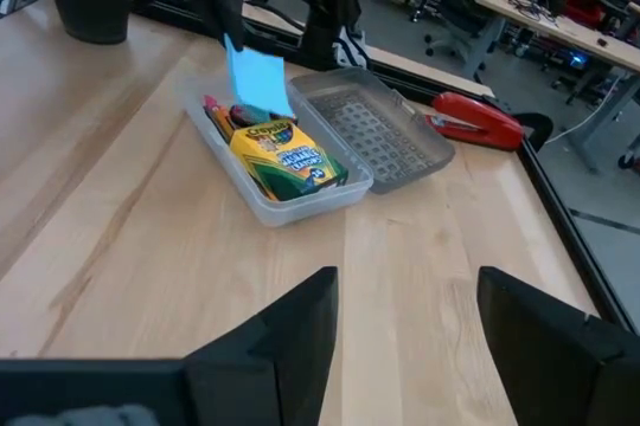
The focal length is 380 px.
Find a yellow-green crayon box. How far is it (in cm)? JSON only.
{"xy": [290, 166], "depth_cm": 36.6}
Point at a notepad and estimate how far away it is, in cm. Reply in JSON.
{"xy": [256, 69], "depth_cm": 39.1}
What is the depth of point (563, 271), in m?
0.46
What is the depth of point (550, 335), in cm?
7.0
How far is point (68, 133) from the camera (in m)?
0.35
